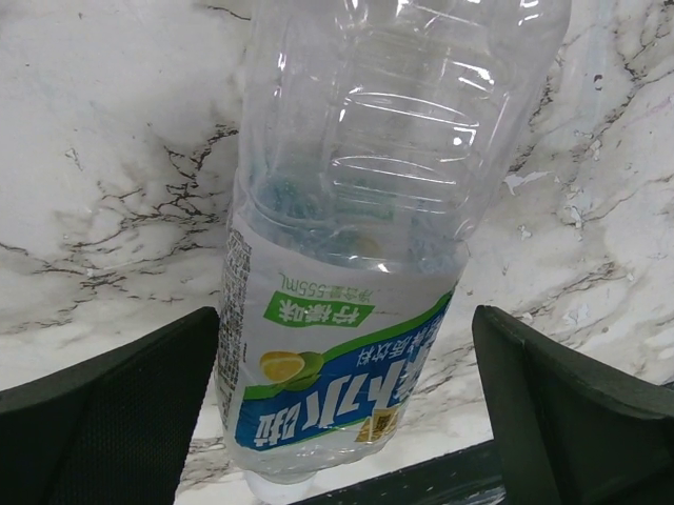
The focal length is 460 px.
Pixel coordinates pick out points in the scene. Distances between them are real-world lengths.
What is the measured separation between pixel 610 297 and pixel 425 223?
0.406ft

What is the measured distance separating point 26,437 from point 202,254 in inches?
4.25

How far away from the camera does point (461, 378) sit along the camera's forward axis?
9.29 inches

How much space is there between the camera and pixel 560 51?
0.150 metres

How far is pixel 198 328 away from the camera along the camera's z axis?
13.1 cm

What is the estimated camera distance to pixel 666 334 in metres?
0.247

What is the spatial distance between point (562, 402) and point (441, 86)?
0.106 metres

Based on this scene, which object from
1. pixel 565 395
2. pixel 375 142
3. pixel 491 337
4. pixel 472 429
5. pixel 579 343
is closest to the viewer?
pixel 565 395

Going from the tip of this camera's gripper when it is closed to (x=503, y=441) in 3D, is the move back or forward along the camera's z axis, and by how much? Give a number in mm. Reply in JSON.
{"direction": "back", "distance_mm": 33}

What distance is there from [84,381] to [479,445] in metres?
0.251

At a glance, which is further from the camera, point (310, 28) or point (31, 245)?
point (31, 245)

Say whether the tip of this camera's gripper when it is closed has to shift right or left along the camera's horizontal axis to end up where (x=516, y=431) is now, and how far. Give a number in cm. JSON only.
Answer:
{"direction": "right", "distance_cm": 4.0}

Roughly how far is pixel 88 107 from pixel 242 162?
0.046 meters

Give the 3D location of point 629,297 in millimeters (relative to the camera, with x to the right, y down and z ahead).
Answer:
(151, 23, 225)

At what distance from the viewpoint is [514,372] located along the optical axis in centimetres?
10.8

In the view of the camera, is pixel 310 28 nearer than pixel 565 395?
No

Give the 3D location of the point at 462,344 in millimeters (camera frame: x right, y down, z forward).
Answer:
(62, 46, 222)

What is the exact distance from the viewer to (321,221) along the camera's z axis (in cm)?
15.1

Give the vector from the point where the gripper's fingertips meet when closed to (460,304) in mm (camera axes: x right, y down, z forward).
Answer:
(54, 4, 58)

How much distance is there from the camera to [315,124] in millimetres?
149

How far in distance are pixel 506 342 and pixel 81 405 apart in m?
0.093

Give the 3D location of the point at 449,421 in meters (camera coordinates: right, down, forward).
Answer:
(0.064, 0.097, 0.256)

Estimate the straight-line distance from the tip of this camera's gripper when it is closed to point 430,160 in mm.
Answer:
62

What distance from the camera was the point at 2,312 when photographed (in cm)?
17.0

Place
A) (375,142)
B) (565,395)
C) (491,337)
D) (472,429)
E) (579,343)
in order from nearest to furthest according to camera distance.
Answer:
(565,395) < (491,337) < (375,142) < (579,343) < (472,429)

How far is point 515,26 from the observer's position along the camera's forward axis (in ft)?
0.472

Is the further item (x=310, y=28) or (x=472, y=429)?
(x=472, y=429)
